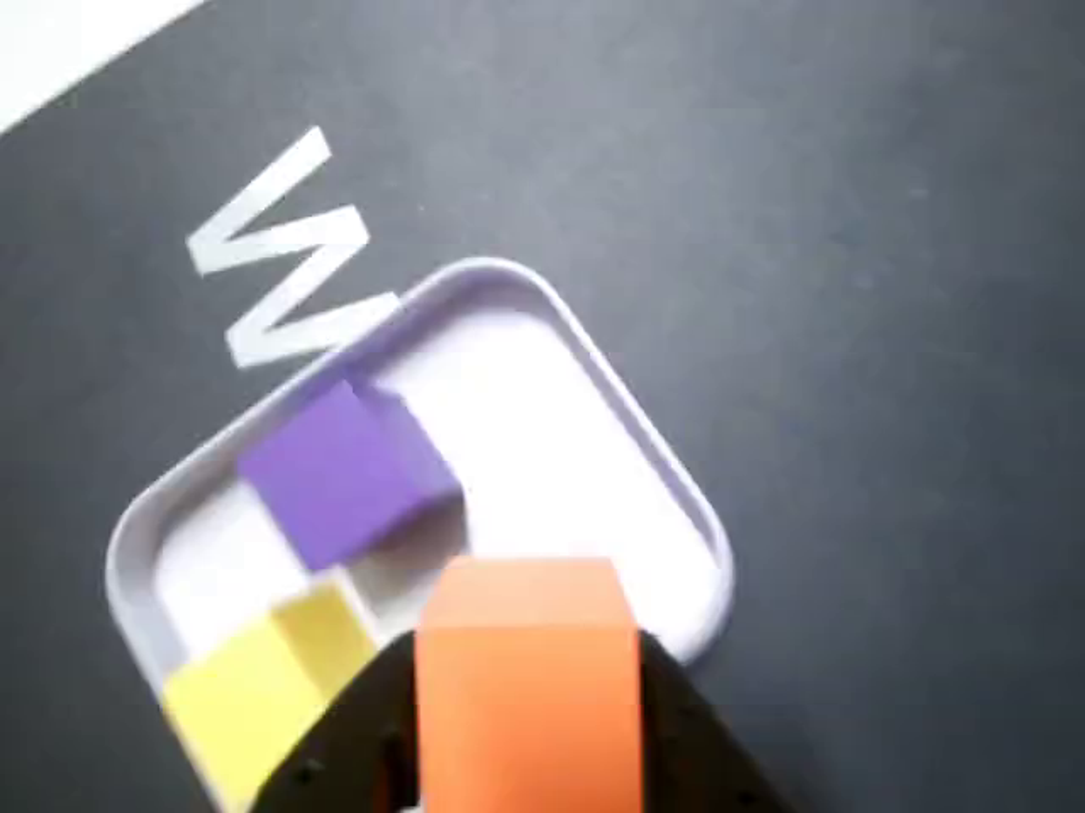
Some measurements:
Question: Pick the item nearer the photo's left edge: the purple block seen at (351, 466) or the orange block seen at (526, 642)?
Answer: The purple block.

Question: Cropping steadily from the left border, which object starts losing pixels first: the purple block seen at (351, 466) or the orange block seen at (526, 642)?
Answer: The purple block.

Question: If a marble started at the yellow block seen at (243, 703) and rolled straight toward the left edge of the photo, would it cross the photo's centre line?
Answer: No.

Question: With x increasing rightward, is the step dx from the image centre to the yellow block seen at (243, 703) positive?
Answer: No.

